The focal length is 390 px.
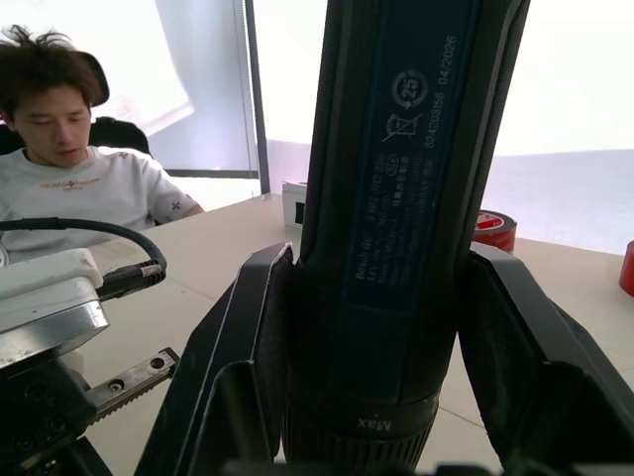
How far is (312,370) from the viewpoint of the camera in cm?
8.3

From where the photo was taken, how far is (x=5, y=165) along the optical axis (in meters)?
0.852

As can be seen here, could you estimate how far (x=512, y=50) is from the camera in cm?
6.5

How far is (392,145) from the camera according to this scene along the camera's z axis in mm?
66

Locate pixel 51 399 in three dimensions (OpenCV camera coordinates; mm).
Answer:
(-87, 54, 125)

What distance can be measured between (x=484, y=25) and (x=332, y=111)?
2.8 centimetres

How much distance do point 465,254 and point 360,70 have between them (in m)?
0.040

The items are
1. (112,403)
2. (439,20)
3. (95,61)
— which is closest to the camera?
(439,20)

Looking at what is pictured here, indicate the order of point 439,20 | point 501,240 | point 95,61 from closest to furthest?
point 439,20 → point 501,240 → point 95,61

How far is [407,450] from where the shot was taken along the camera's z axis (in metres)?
0.087

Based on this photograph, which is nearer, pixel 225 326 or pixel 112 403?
pixel 225 326

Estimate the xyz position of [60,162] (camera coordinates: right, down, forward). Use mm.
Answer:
(-590, -169, 879)

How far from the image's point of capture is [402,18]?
0.202ft

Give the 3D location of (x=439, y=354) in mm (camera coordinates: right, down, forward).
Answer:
(26, 25, 80)

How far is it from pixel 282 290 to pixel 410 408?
0.037 meters

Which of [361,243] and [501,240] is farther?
[501,240]

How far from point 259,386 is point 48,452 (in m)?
0.111

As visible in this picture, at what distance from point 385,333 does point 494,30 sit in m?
0.057

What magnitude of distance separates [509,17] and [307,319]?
0.067m

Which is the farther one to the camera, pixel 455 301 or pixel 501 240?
pixel 501 240

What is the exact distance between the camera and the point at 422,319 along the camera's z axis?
0.246 ft

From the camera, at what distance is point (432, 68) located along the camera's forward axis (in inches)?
2.45

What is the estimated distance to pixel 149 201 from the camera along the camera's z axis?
0.997 meters
